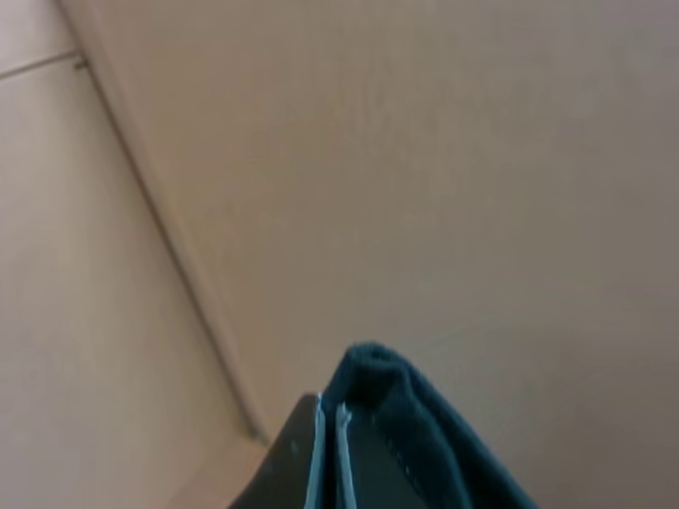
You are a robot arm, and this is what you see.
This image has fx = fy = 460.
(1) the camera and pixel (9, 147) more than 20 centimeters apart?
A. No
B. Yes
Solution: B
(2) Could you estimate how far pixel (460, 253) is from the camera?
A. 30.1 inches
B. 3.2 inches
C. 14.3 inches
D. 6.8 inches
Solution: C
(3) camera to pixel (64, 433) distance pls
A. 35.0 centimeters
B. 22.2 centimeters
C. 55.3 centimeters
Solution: C
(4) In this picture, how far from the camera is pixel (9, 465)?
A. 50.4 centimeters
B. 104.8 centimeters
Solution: A
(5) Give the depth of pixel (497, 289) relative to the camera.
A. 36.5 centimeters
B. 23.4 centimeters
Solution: A
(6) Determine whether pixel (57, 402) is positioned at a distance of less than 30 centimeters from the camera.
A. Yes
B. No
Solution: B
